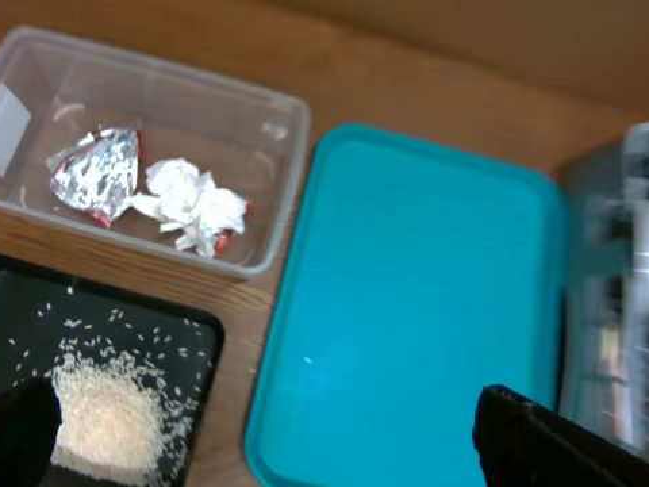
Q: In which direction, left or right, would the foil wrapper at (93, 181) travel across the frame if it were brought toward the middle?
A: Right
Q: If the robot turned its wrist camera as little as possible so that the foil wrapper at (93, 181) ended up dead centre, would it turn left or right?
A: Left
